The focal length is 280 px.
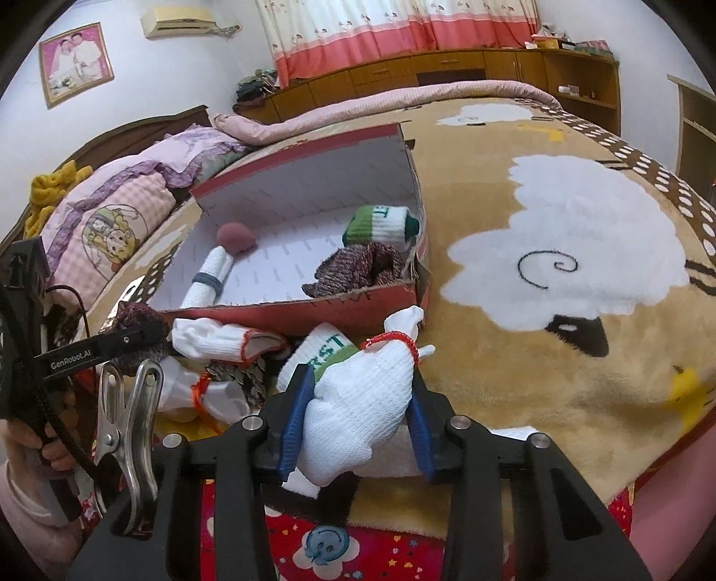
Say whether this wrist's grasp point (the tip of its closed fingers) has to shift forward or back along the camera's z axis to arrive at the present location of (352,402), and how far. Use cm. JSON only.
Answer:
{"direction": "back", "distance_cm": 3.9}

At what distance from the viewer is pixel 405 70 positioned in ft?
5.359

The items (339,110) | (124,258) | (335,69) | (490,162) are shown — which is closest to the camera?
(490,162)

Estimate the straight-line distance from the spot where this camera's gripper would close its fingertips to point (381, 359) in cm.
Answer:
3.2

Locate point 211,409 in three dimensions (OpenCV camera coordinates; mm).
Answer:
(-104, 78, 165)

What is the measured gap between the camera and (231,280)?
28.5 centimetres

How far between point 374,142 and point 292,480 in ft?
0.914

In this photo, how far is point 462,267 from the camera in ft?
0.672

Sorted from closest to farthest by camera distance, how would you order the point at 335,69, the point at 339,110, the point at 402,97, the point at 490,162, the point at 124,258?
the point at 490,162 → the point at 124,258 → the point at 402,97 → the point at 339,110 → the point at 335,69

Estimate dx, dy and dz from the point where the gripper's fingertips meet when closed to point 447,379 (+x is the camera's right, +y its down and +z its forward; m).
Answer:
(0.053, 0.011, 0.027)

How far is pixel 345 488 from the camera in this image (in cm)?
13.4

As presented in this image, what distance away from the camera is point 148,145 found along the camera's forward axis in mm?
1193

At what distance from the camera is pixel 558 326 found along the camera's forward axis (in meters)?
0.145

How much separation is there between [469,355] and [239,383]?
0.517 ft

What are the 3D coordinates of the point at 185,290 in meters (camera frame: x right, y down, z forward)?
(-0.210, -0.012, 0.287)

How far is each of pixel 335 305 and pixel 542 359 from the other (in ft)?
0.434

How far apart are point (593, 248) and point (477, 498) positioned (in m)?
0.233

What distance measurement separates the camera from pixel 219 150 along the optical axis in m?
1.006

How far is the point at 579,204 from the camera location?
0.206 m

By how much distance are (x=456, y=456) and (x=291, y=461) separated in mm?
48

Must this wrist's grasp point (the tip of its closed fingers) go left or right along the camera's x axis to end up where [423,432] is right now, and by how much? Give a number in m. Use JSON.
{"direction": "right", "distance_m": 0.018}

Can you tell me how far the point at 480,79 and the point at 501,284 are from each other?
7.955 ft

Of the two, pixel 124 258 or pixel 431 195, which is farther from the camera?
pixel 124 258

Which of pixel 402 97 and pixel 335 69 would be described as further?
pixel 335 69

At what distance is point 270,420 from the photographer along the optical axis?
0.258 feet

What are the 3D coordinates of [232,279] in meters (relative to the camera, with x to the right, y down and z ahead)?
(-0.141, -0.023, 0.285)

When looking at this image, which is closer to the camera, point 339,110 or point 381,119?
point 381,119
